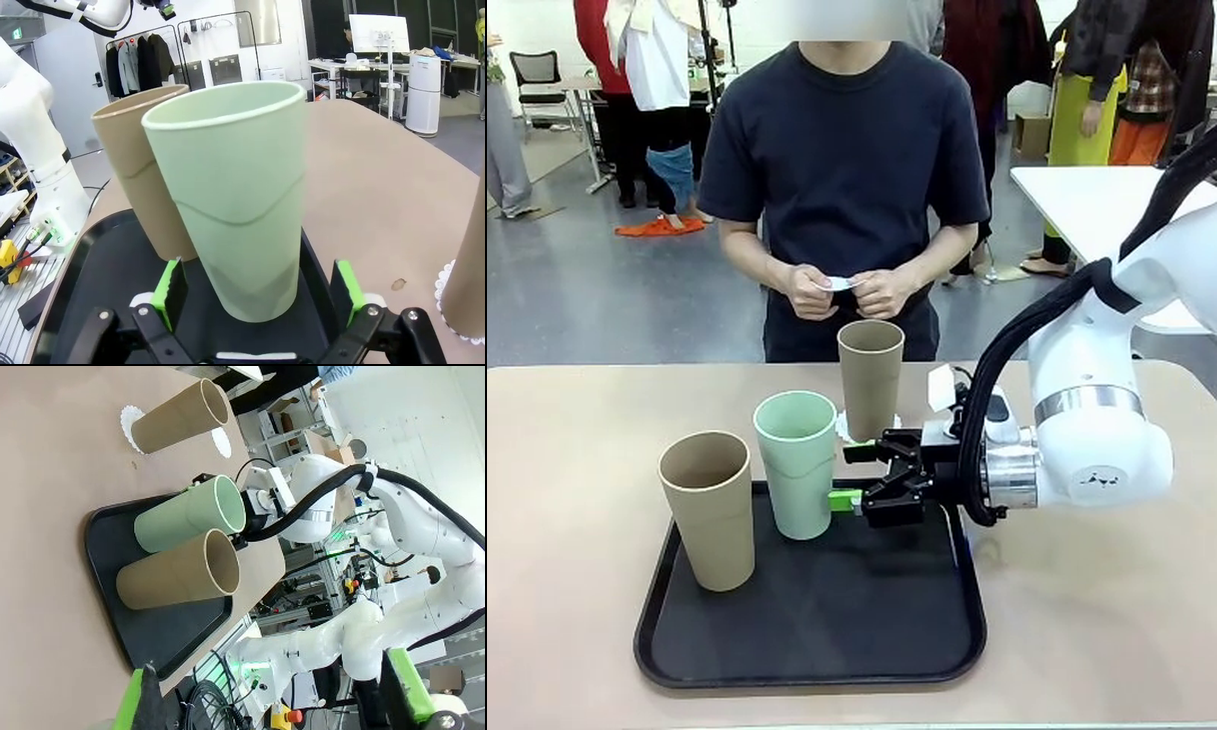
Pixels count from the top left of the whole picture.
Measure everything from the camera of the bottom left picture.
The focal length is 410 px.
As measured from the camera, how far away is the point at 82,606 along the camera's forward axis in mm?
493

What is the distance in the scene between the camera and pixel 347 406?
5.32 meters

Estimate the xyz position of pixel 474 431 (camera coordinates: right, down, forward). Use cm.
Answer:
(316.3, -158.3, 479.8)

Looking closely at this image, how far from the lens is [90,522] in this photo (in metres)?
0.53

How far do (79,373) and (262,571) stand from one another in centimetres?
65.5

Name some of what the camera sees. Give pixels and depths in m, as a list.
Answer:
- white scalloped coaster (125, 422): 0.675 m

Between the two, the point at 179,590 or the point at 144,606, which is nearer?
the point at 179,590

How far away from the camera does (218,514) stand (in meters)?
0.56

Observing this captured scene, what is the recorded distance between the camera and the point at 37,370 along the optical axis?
0.50m

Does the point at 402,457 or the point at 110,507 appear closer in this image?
the point at 110,507

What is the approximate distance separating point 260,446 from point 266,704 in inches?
111.01

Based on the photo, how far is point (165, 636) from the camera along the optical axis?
62.5cm

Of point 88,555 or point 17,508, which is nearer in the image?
point 17,508

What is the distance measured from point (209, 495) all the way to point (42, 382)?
0.982ft

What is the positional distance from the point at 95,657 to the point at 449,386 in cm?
573.7

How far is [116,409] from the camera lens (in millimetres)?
660

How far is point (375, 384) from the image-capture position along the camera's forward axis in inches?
201.28

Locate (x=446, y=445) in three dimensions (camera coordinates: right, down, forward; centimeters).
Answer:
(277.7, -139.8, 497.9)
